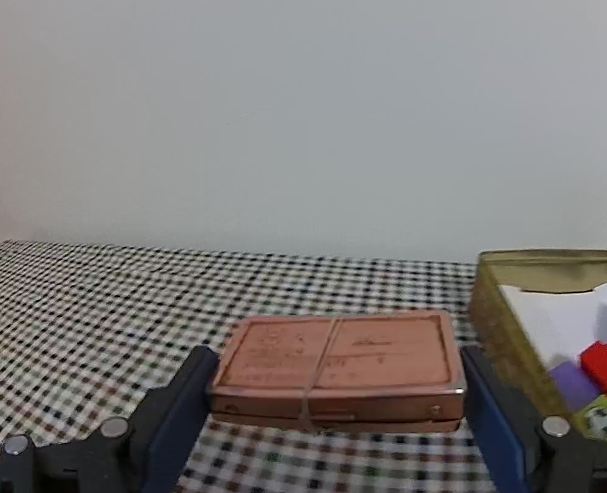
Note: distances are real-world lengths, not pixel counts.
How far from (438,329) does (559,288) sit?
252 mm

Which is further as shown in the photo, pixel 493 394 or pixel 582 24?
pixel 582 24

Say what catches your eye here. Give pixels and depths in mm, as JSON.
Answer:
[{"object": "copper-coloured flat case", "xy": [337, 368], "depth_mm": 98}, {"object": "table", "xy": [40, 325], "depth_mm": 286}]

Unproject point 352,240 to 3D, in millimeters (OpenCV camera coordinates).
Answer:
(49, -6, 376)

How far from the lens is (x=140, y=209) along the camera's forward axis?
0.41 m

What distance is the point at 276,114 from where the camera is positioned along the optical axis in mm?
337

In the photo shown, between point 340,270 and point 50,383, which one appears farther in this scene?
point 340,270

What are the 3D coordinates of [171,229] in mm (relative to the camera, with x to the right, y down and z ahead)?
(-152, -20, 416)

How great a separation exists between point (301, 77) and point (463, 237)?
0.22m

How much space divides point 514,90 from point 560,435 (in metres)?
0.31

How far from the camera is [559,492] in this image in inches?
1.79

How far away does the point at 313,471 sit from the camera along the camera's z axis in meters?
0.17

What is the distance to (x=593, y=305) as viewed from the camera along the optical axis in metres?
0.26

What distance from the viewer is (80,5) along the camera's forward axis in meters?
0.31

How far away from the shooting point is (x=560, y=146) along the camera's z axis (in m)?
0.29

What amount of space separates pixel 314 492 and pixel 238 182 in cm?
29.4

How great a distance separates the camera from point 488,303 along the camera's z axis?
23.3 centimetres
